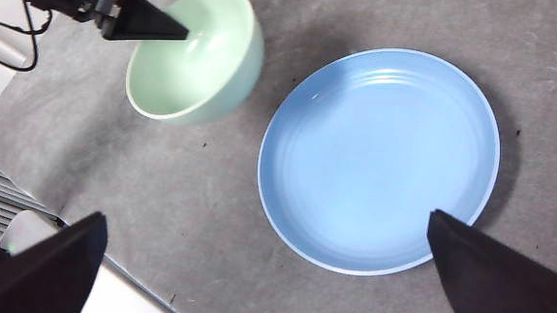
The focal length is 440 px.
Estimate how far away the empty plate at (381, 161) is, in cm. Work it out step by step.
Actual size ≈ 19.5 cm
Edge pixels: (283, 239), (473, 81)
Apparent size = √((473 − 283)² + (239 − 81)²) = 247 px
Distance from the camera = focal length × actual size ÷ apparent size = 440 × 19.5 ÷ 247 = 34.7 cm
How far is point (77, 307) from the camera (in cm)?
10.7
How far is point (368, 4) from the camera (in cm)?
46.4
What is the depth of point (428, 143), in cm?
35.7
